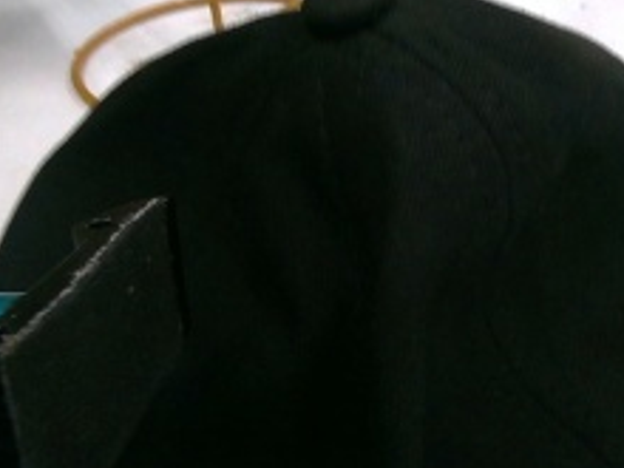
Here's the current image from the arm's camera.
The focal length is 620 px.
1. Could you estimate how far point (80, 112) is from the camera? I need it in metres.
0.311 metres
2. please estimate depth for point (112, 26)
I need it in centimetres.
38.1 centimetres
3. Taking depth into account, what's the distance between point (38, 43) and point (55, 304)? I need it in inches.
14.1 inches
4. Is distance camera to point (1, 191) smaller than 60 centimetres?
yes
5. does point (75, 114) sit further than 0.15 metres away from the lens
yes
